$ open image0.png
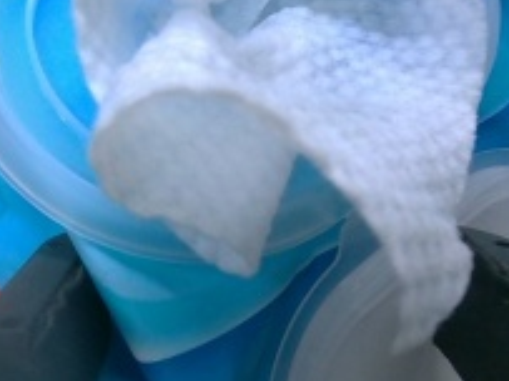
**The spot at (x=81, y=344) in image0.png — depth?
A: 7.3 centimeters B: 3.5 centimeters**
A

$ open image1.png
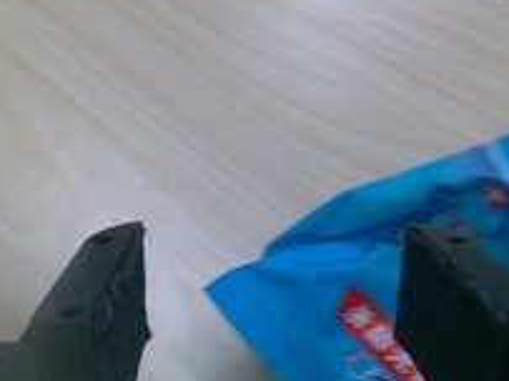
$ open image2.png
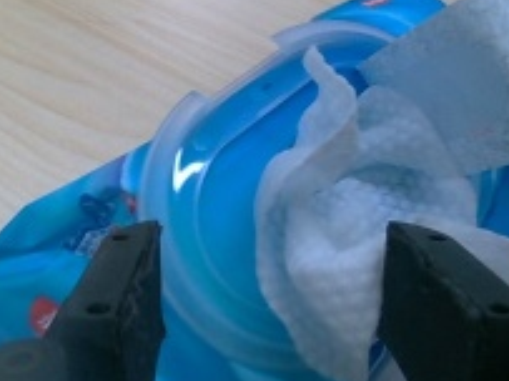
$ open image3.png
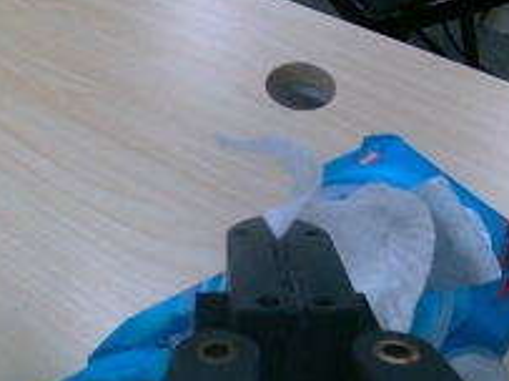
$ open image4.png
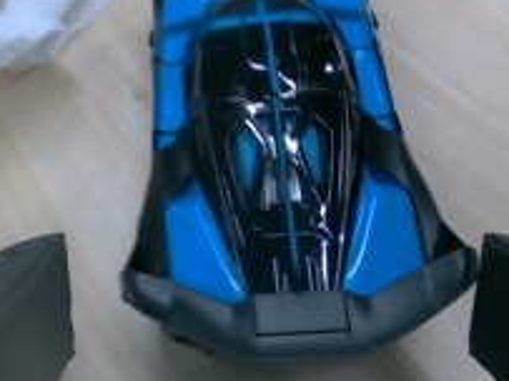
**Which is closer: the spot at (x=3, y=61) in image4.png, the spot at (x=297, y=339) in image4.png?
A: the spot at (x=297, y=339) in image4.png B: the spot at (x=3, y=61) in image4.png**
A

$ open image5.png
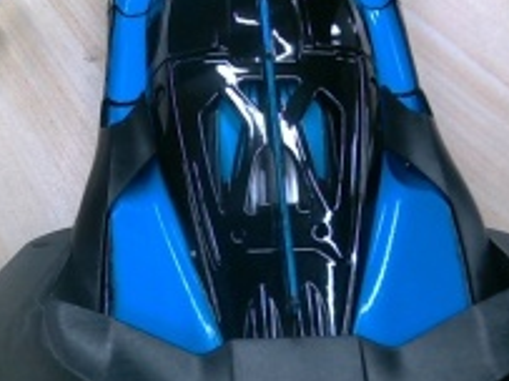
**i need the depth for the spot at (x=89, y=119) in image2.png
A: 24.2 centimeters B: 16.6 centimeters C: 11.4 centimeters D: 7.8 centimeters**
A

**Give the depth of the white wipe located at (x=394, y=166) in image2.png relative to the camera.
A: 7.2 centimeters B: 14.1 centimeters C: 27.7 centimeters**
B

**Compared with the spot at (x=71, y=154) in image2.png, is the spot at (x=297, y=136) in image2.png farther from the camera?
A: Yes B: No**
B

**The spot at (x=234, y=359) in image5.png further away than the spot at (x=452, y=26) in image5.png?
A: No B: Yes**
A

